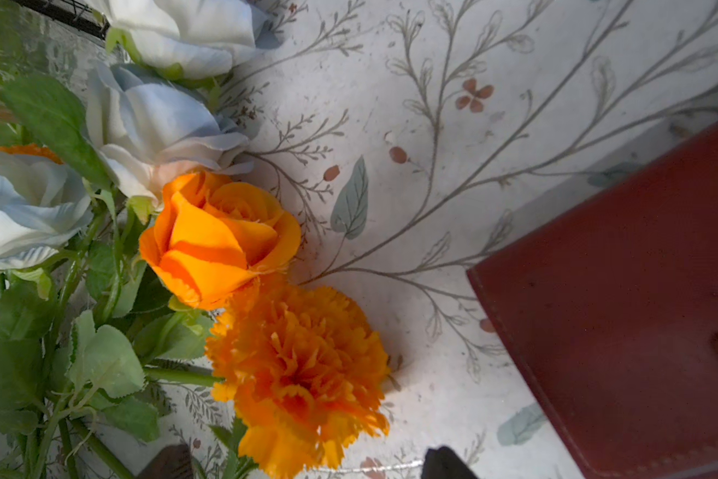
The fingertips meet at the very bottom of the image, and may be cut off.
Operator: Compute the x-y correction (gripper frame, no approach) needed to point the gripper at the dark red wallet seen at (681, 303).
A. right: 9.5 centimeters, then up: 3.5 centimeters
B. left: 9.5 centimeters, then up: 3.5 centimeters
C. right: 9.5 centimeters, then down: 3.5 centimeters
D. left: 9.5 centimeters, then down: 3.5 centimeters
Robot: A. right: 9.5 centimeters, then up: 3.5 centimeters
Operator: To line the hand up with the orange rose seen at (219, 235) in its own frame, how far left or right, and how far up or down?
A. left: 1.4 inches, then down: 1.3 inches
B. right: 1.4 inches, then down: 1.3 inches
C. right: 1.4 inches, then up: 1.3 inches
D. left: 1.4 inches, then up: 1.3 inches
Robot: D. left: 1.4 inches, then up: 1.3 inches
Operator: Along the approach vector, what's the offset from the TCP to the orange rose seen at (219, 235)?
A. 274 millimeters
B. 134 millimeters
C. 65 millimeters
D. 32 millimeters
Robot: C. 65 millimeters
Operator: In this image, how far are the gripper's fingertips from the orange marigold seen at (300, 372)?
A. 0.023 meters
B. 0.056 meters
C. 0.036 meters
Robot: C. 0.036 meters
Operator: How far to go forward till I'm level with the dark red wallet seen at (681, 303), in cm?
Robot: 1.7 centimeters
